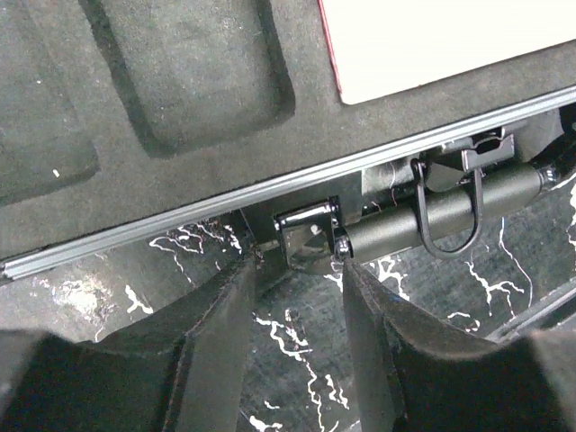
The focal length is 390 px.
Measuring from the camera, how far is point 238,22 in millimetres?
112

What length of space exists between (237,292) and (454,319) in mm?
145

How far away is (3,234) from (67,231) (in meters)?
0.015

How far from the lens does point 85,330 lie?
167 millimetres

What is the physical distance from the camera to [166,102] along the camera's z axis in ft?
0.380

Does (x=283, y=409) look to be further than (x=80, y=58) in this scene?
Yes

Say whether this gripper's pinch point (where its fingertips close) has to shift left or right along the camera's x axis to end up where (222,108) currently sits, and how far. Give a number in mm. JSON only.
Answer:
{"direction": "left", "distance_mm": 23}

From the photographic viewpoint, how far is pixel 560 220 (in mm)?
199

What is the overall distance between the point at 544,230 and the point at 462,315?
6.3 centimetres

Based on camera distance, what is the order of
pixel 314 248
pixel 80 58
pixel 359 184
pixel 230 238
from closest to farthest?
1. pixel 80 58
2. pixel 359 184
3. pixel 314 248
4. pixel 230 238

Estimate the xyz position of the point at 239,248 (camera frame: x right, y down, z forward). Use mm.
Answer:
(-21, 14, 169)

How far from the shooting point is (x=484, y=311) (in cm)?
20.8

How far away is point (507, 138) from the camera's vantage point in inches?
4.59

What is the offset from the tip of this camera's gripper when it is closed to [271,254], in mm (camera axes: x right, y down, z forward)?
(-11, -2, 23)

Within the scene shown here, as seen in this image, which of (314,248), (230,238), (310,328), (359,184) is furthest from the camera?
(310,328)

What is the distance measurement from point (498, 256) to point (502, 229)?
15 mm

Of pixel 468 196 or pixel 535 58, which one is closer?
pixel 535 58

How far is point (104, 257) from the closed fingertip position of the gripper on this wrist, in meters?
0.078

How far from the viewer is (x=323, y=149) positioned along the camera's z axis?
106 millimetres

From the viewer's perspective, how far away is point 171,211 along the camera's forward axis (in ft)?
0.346

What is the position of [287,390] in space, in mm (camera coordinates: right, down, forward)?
(0, 89, 198)

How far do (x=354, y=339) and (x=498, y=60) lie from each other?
88 mm

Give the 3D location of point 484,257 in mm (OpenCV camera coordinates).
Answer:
(102, 22, 197)

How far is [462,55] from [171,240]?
0.124m

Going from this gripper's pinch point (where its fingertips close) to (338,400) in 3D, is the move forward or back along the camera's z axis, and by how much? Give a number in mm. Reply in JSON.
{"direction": "forward", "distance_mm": 58}

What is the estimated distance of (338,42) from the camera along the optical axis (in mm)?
95

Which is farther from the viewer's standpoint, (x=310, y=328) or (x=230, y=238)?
(x=310, y=328)
